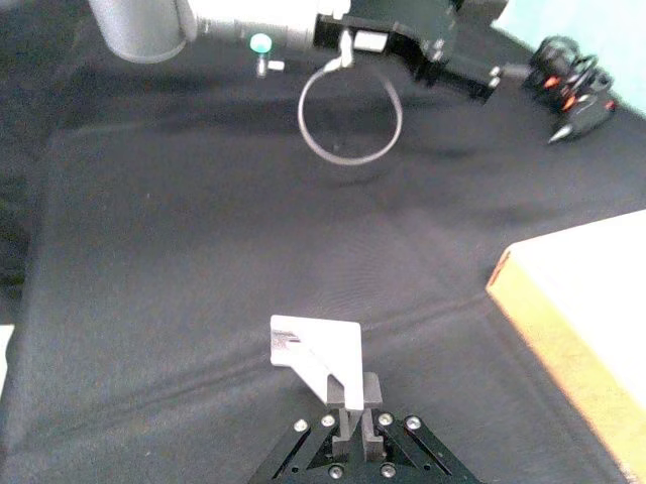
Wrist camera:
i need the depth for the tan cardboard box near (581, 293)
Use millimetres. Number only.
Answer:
255
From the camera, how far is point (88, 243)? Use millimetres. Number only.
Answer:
265
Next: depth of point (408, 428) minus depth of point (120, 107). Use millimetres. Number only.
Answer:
-246
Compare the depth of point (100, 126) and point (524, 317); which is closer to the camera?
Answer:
point (524, 317)
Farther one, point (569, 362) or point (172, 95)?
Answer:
point (172, 95)
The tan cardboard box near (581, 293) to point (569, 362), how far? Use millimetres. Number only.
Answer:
69
